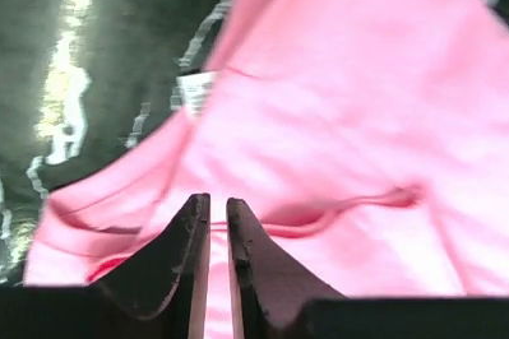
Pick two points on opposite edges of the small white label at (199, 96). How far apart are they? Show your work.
Physical size ≈ 1.6 cm
Edge pixels: (196, 74), (202, 110)
Size in the image = √((202 − 196)² + (110 − 74)²) = 36 px
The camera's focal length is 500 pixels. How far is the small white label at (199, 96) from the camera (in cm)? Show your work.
Distance = focal length × physical size / size in the image = 500 × 1.6 / 36 = 22.2 cm
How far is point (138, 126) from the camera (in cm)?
23.0
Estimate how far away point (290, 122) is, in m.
0.22
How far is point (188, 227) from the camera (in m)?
0.12
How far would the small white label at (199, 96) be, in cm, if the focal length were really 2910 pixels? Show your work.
Distance = focal length × physical size / size in the image = 2910 × 1.6 / 36 = 129.3 cm
